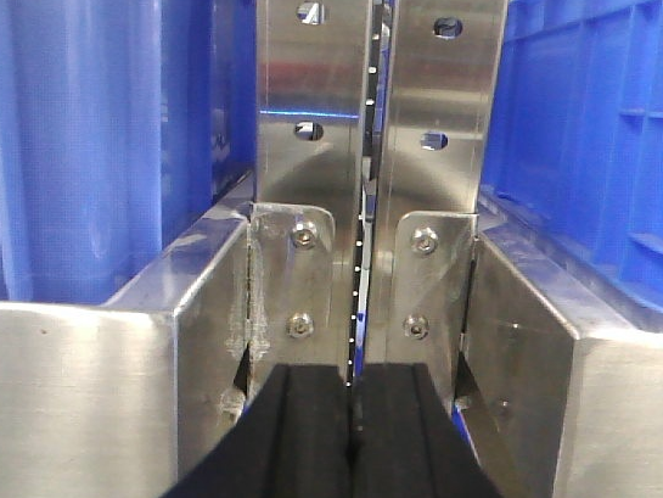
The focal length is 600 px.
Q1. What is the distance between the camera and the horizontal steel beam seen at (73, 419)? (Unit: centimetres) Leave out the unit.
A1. 17.7

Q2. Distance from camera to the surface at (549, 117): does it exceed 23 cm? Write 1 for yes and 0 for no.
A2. 1

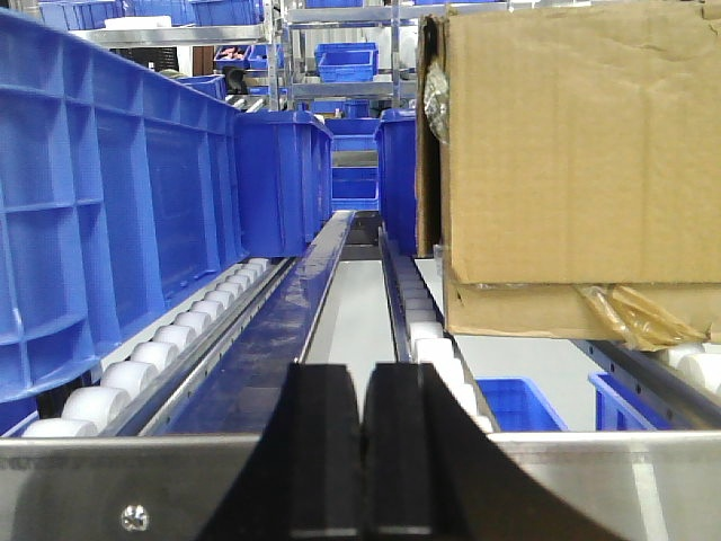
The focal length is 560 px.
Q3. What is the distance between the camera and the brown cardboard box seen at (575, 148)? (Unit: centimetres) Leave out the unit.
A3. 31.2

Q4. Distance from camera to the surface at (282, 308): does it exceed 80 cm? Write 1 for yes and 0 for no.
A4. 0

